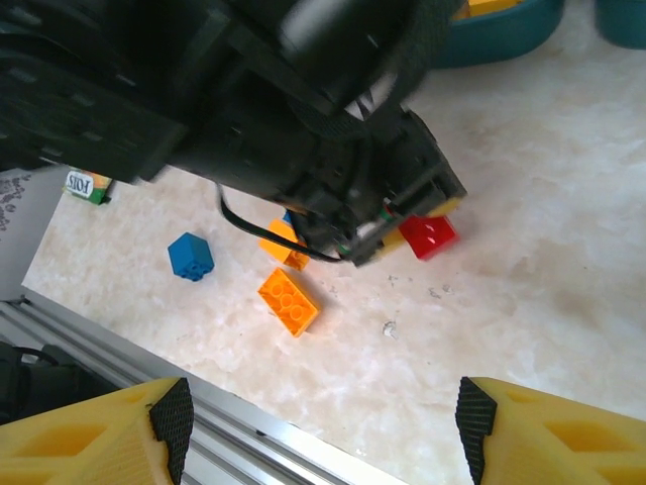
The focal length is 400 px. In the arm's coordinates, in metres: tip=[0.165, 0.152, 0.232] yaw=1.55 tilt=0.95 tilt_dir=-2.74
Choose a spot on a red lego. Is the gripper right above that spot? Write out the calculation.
Red lego: at (429, 236)
Where the gripper would land: (484, 401)
Gap right in the image ≈ -0.015 m
Gap up in the image ≈ 0.112 m
Image right, in the arm's axes = (cos(yaw), sin(yaw)) = (cos(1.55), sin(1.55)) = (0.021, 1.000)
Image up, in the arm's axes = (-sin(yaw), cos(yaw)) = (-1.000, 0.021)
Move = gap right · image right + gap up · image up = -0.015 · (0.021, 1.000) + 0.112 · (-1.000, 0.021) = (-0.112, -0.013) m
New position = tip + move = (0.165, 0.152) + (-0.112, -0.013) = (0.053, 0.139) m
Distance to move = √((-0.112)² + (-0.013)²) = 0.113 m
Lined up (within 0.02 m)? 0.113 ≥ 0.02, so no
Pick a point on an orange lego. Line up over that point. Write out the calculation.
Orange lego: at (281, 293)
Where the gripper would land: (484, 401)
Gap right in the image ≈ -0.159 m
Gap up in the image ≈ 0.094 m
Image right, in the arm's axes = (cos(yaw), sin(yaw)) = (cos(1.55), sin(1.55)) = (0.021, 1.000)
Image up, in the arm's axes = (-sin(yaw), cos(yaw)) = (-1.000, 0.021)
Move = gap right · image right + gap up · image up = -0.159 · (0.021, 1.000) + 0.094 · (-1.000, 0.021) = (-0.097, -0.157) m
New position = tip + move = (0.165, 0.152) + (-0.097, -0.157) = (0.068, -0.005) m
Distance to move = √((-0.097)² + (-0.157)²) = 0.185 m
Lined up to begin with (within 0.02 m)? 0.185 ≥ 0.02, so no
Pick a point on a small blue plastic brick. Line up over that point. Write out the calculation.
Small blue plastic brick: at (192, 260)
Where the gripper would land: (484, 401)
Gap right in the image ≈ -0.267 m
Gap up in the image ≈ 0.142 m
Image right, in the arm's axes = (cos(yaw), sin(yaw)) = (cos(1.55), sin(1.55)) = (0.021, 1.000)
Image up, in the arm's axes = (-sin(yaw), cos(yaw)) = (-1.000, 0.021)
Move = gap right · image right + gap up · image up = -0.267 · (0.021, 1.000) + 0.142 · (-1.000, 0.021) = (-0.148, -0.264) m
New position = tip + move = (0.165, 0.152) + (-0.148, -0.264) = (0.017, -0.112) m
Distance to move = √((-0.148)² + (-0.264)²) = 0.303 m
Lined up to begin with (within 0.02 m)? 0.303 ≥ 0.02, so no
